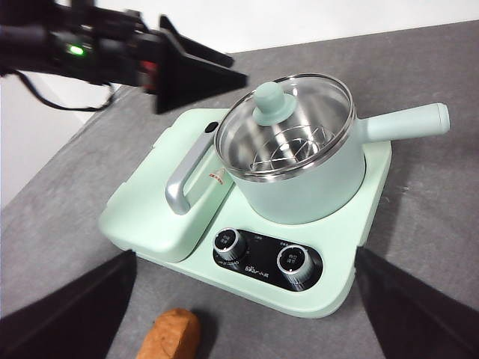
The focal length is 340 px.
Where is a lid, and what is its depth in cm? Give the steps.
Location: (290, 123)
Edge pixels: (220, 158), (350, 95)
Size in the image = √((350 − 220)² + (158 − 95)²) = 144 px
Actual size ≈ 15.1 cm
Depth = focal length × actual size / size in the image = 340 × 15.1 / 144 = 35.7 cm
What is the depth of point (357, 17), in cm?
67.4
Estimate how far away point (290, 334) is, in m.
0.363
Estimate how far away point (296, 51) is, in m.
0.751
